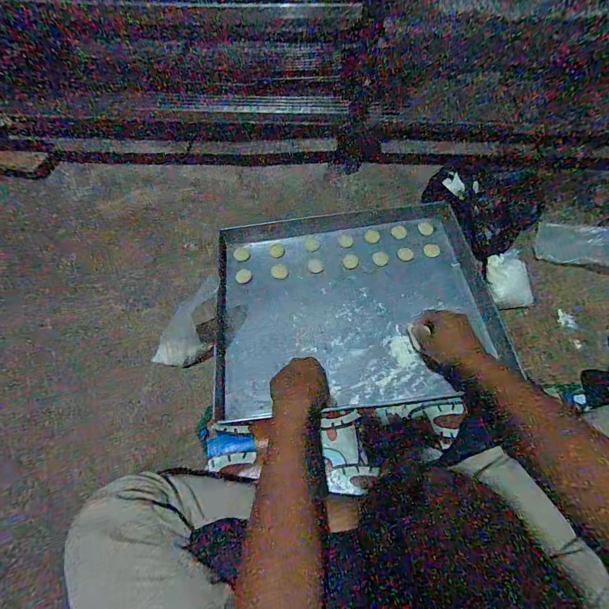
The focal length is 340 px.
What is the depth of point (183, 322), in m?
0.66
